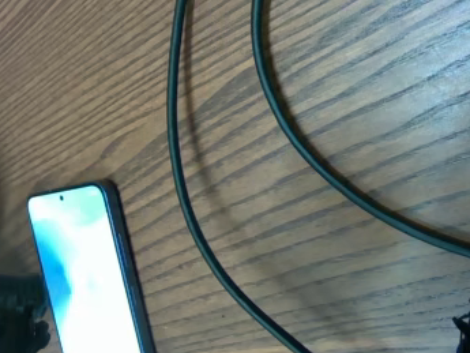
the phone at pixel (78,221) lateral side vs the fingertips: left
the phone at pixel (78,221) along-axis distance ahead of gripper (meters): 0.139
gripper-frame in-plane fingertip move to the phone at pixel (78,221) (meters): left: 0.097 / down: 0.059
